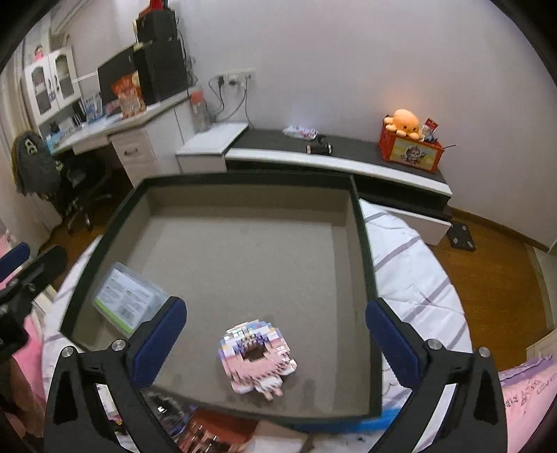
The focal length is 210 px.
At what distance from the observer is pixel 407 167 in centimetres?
91.2

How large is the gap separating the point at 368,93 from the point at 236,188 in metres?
1.10

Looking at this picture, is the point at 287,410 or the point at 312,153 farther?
the point at 312,153

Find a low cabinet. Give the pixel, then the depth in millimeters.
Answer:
(348, 153), 978 millimeters

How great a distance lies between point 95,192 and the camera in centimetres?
146.6

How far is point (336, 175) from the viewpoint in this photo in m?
0.23

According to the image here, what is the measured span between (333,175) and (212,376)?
24.0 cm

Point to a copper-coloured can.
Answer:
(202, 432)

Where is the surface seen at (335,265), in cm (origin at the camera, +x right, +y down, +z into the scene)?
(6.4, 2.7, 22.0)

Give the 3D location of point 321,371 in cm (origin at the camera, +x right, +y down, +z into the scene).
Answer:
(3.9, 11.0, 15.3)

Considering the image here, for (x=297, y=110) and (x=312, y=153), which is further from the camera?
(x=297, y=110)

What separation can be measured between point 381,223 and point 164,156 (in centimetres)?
109.3

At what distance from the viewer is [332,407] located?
131 mm

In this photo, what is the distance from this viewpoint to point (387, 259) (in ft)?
0.71

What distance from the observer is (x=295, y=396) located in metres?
0.14

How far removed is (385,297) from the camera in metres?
0.19

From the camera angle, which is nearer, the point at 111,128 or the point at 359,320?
the point at 359,320

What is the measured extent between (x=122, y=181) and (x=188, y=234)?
2.13 m

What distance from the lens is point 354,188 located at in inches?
8.41

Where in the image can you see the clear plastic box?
(129, 303)
